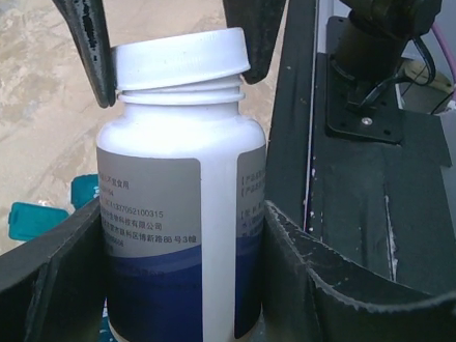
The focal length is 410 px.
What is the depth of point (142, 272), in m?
0.107
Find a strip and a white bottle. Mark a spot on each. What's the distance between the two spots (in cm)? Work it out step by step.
Strip: at (36, 221), depth ≈ 26.7 cm
White bottle: at (181, 203), depth ≈ 10.2 cm
Difference in the image plane ≈ 11.3 cm
Depth difference = 26.7 − 10.2 = 16.5 cm
Total distance = √(difference in the image plane² + depth difference²) = √(11.3² + 16.5²) = 20.0 cm
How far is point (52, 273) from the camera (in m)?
0.087
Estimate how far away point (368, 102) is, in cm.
38.5
